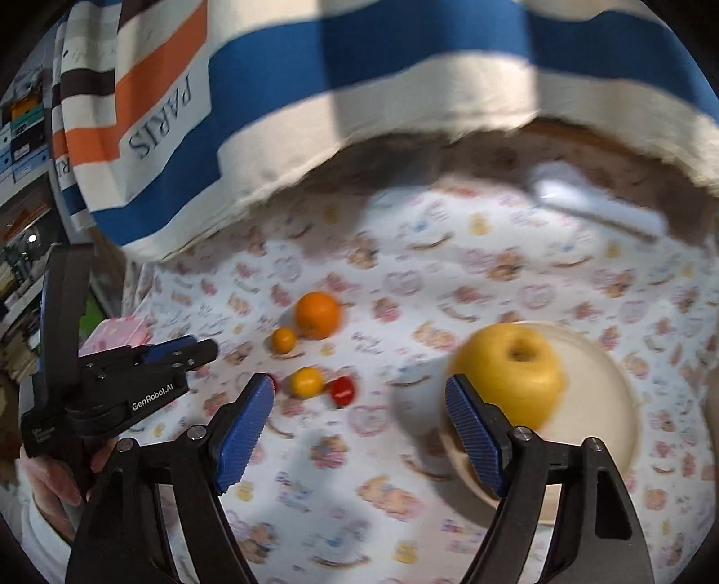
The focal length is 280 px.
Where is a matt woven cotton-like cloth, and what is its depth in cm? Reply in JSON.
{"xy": [188, 110], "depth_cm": 18.0}
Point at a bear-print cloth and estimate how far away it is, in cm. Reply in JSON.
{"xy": [358, 489], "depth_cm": 17.1}
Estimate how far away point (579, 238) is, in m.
0.17
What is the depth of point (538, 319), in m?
0.24
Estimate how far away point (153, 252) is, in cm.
28.0
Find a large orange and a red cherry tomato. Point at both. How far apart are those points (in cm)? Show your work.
Large orange: pixel (318, 311), depth: about 28.1 cm
Red cherry tomato: pixel (343, 390), depth: about 22.8 cm
Difference in the image plane: about 7.2 cm
Depth difference = 28.1 - 22.8 = 5.3 cm
Total distance = sqrt(difference in the image plane^2 + depth difference^2) = sqrt(7.2^2 + 5.3^2) = 8.9 cm
